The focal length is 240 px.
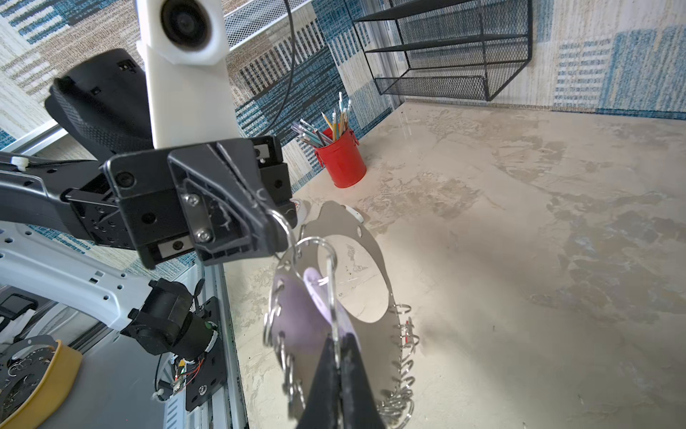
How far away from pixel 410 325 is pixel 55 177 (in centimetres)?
39.8

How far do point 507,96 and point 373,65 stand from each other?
379mm

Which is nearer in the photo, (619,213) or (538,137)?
(619,213)

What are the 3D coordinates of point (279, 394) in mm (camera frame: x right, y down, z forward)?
(-84, 238, 337)

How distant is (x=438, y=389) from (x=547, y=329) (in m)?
0.13

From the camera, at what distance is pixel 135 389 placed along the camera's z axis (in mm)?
465

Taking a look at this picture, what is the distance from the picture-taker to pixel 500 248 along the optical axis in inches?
13.01

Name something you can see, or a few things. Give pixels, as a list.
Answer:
- key ring [332, 269]

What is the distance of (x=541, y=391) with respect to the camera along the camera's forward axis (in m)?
0.23

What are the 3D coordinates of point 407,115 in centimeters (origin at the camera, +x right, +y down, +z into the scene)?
(20.1, -26.5, 70.5)

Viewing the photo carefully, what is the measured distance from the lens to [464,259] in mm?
343

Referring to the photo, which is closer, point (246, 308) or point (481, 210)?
point (481, 210)

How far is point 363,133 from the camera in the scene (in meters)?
0.82

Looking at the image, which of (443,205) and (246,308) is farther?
(246,308)

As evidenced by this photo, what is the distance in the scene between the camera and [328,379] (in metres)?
0.07

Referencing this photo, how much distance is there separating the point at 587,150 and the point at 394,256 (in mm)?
331

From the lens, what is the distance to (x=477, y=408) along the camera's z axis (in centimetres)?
23.8

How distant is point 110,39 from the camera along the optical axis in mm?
471
